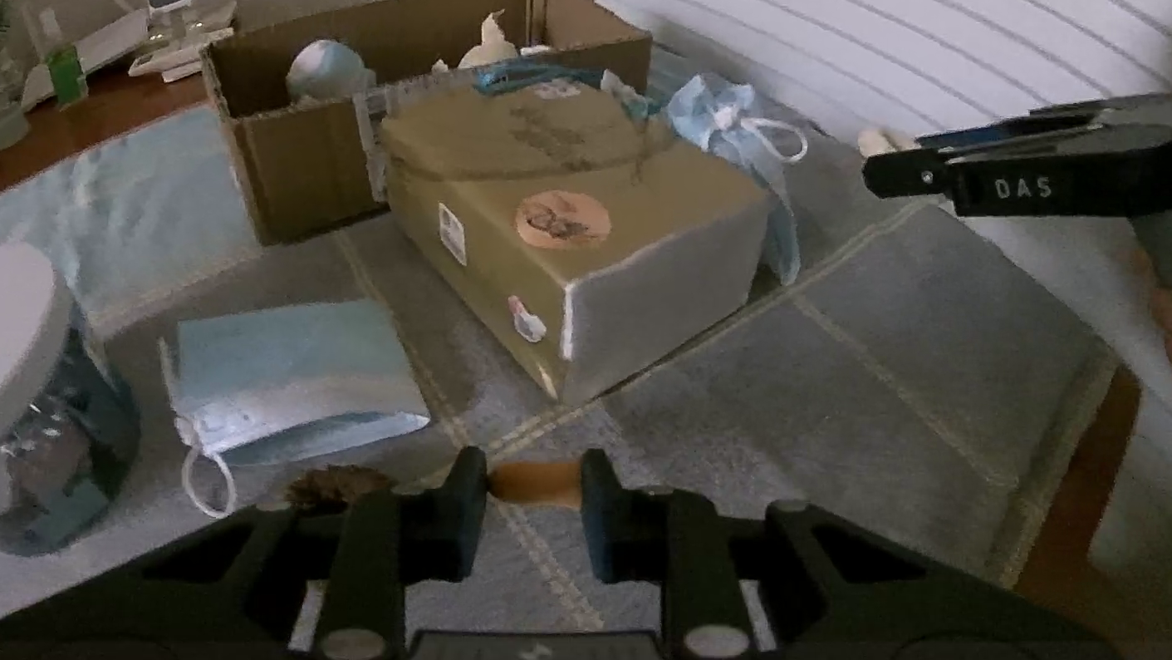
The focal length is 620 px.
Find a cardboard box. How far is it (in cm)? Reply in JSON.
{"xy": [594, 239], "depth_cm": 18.4}
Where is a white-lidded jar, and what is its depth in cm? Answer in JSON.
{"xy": [8, 340], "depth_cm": 14.1}
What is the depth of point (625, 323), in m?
0.20
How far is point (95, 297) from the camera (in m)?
0.25
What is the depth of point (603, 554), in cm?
10.0
